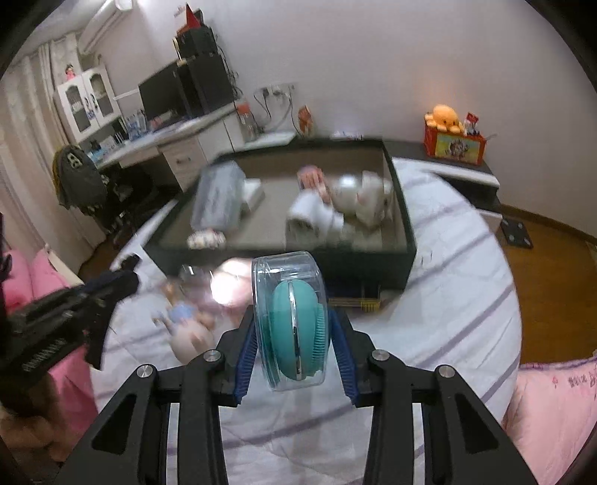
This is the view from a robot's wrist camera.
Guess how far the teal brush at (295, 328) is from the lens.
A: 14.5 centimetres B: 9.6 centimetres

B: 9.6 centimetres

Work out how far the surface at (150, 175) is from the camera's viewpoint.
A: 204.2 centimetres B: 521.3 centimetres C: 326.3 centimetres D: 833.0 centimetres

A: 204.2 centimetres

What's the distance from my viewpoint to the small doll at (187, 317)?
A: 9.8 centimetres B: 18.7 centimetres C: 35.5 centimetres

B: 18.7 centimetres

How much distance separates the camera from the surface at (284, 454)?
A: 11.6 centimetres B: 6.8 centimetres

A: 11.6 centimetres

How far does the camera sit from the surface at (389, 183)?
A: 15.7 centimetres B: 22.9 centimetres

B: 22.9 centimetres

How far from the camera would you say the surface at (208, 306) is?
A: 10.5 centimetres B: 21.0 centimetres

B: 21.0 centimetres

